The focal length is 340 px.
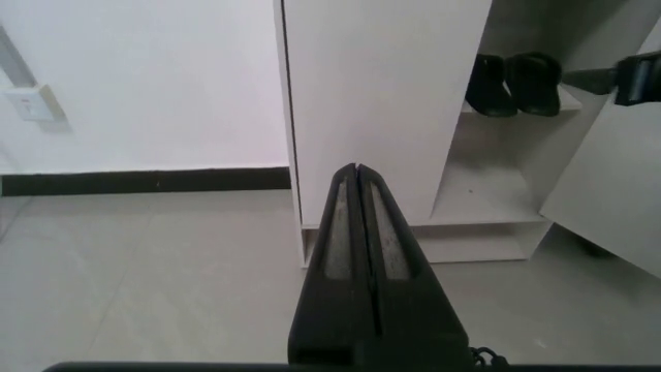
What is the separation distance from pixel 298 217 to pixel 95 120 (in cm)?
41.7

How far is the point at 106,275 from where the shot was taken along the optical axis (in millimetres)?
557

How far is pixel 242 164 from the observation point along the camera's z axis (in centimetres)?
66.2

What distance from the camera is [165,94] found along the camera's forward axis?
0.56m

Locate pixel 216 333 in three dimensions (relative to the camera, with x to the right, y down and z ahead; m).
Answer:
(-0.167, 0.211, 0.494)

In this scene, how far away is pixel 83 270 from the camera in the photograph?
0.56 metres

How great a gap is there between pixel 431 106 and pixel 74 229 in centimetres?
66.0

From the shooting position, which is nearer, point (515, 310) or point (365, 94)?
point (365, 94)

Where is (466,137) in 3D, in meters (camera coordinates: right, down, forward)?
(0.257, -0.099, 0.629)

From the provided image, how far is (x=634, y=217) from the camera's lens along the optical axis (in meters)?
0.40

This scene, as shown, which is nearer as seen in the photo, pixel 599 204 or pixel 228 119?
pixel 599 204

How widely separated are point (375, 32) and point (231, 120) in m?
0.36

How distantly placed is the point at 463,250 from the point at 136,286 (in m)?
0.56

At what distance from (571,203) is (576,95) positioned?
145 mm

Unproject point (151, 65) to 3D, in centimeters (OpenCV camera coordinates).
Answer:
(-28.5, -20.0, 53.4)

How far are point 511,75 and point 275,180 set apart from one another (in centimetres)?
44.6

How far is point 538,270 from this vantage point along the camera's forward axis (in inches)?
22.88

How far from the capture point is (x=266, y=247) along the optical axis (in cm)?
60.2

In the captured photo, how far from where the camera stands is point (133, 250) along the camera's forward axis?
593 millimetres

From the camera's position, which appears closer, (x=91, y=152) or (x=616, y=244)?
(x=616, y=244)

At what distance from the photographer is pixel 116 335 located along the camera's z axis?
0.49 metres
